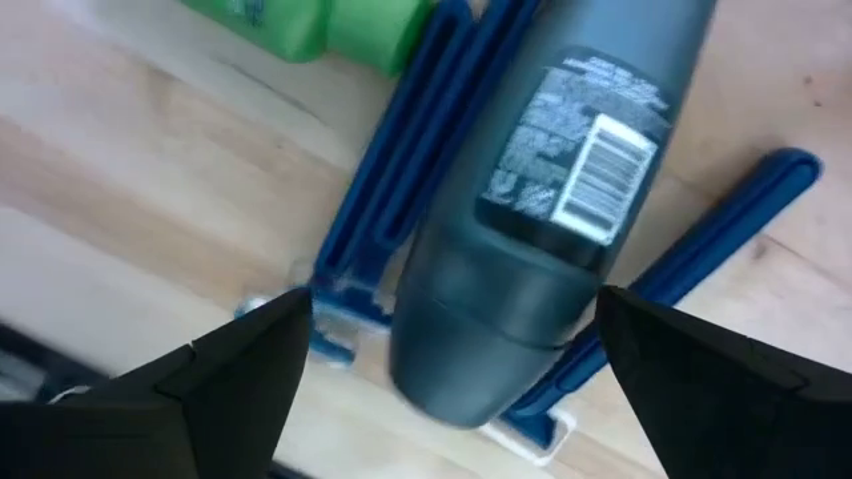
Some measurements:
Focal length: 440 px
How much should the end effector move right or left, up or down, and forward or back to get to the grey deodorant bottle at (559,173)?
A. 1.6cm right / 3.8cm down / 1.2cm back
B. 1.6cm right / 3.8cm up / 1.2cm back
B
